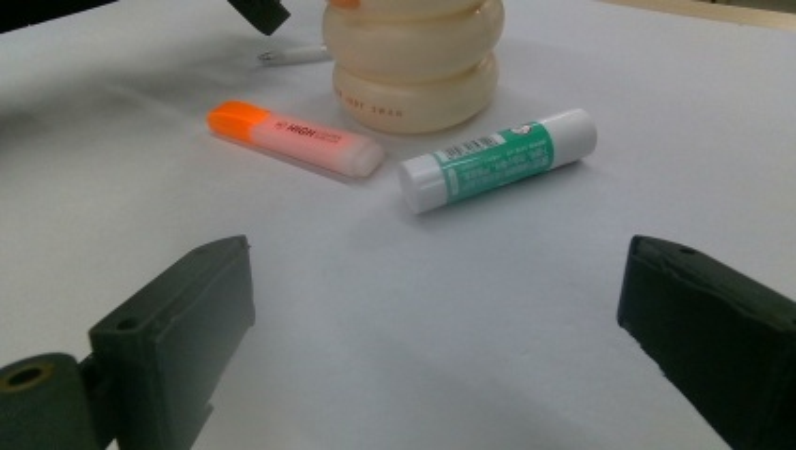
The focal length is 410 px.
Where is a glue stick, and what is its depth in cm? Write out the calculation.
Position in the image: (468, 169)
Opposite edges: (491, 136), (506, 182)
Size in the image = √((506 - 491)² + (182 - 136)²) = 48 px
True size ≈ 2.3 cm
Depth = focal length · true size / size in the image = 410 · 2.3 / 48 = 19.6 cm
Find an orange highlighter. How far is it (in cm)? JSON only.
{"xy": [338, 150], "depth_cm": 21.2}
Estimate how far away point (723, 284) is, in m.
0.070
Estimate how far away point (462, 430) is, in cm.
12.7
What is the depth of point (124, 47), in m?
0.373
